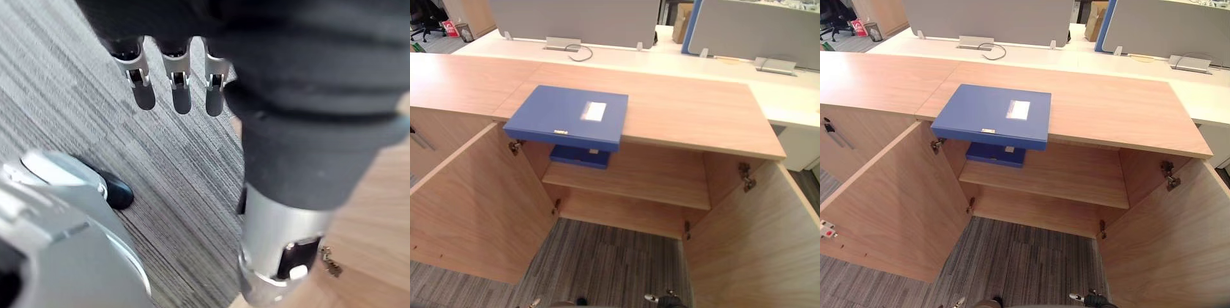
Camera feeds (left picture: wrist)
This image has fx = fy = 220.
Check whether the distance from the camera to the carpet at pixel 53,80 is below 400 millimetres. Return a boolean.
False
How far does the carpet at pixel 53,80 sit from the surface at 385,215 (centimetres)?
74
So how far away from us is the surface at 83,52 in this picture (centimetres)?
56
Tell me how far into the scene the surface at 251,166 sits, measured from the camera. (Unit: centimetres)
6
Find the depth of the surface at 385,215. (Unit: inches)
14
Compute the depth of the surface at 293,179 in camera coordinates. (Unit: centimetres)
6
